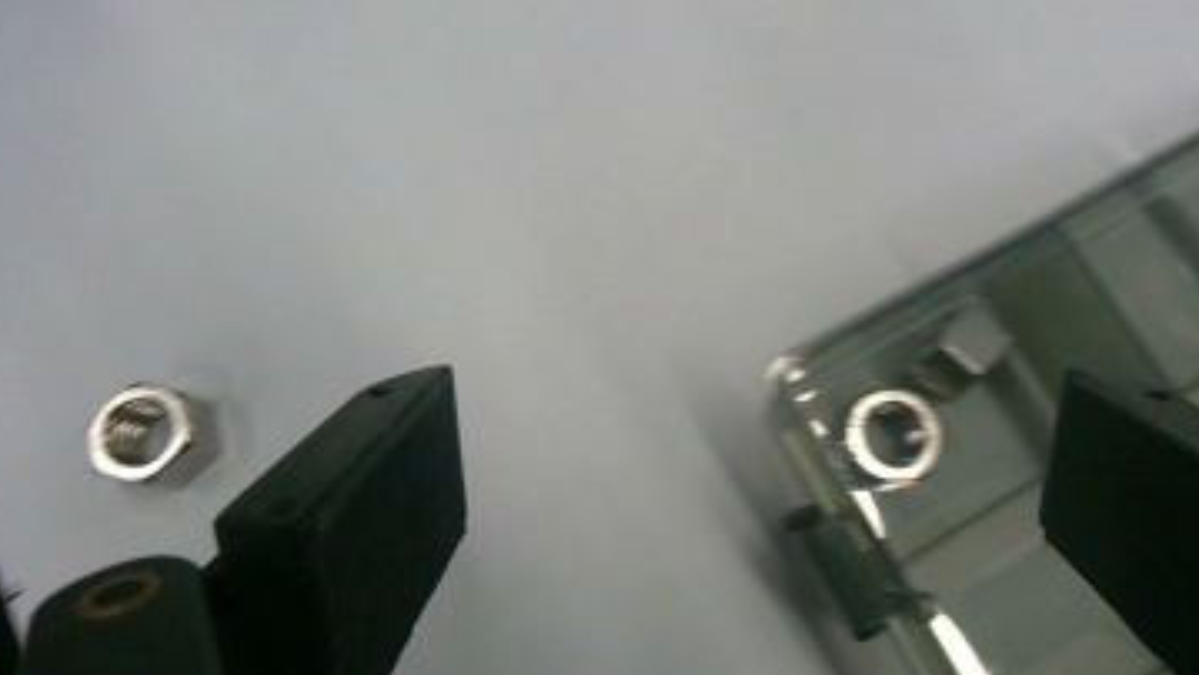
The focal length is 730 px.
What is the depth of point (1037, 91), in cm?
19.7
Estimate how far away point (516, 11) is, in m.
0.196
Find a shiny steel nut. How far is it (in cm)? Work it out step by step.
Position in the image: (151, 439)
Endpoints: (151, 385), (151, 479)
Apparent size = 479 - 385 = 94 px
Physical size ≈ 2.0 cm
Distance = focal length × physical size / apparent size = 730 × 2.0 / 94 = 15.5 cm
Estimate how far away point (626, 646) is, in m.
0.161
